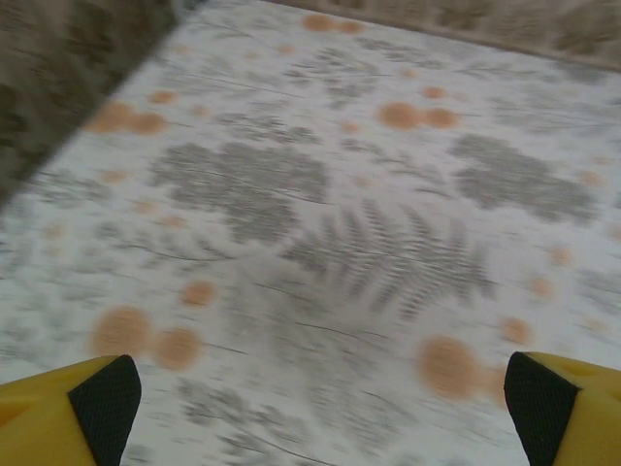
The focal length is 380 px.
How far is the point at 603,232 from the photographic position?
0.995ft

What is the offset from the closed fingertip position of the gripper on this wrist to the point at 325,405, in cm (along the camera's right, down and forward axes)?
(0.5, 7.1, 13.6)

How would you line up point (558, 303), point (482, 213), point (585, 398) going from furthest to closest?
point (482, 213), point (558, 303), point (585, 398)

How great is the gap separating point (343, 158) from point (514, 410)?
10.81 inches

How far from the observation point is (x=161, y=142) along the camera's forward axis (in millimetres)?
346

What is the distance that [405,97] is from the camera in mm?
387

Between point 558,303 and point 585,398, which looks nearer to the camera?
point 585,398

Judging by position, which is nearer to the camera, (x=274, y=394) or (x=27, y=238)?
(x=274, y=394)

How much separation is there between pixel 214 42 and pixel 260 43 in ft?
0.17

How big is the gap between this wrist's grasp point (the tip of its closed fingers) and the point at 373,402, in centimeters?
15.8

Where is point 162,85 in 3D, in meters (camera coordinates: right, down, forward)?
(-0.157, -0.153, 0.389)

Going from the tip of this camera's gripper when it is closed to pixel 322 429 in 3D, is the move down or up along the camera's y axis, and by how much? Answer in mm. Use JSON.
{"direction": "down", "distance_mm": 82}

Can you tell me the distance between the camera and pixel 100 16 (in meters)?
0.41

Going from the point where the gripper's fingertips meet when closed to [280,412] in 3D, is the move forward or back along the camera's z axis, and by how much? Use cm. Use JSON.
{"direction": "forward", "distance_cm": 13.4}

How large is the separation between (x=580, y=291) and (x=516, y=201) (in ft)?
0.28

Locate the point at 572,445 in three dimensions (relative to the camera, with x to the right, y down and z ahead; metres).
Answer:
(0.048, 0.039, 0.070)

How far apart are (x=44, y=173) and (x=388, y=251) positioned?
0.981ft

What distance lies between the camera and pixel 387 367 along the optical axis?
24.3 cm

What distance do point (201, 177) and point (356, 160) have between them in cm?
13.7

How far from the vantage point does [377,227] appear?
0.30m

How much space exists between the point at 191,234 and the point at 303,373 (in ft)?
0.45

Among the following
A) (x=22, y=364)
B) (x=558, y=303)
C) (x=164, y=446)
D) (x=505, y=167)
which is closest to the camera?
(x=164, y=446)

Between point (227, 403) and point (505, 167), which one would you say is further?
point (505, 167)

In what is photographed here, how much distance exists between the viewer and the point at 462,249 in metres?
0.29

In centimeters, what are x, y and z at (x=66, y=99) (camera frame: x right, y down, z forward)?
(-26.4, -14.3, 39.9)

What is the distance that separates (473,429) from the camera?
0.23m

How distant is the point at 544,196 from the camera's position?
0.32 meters
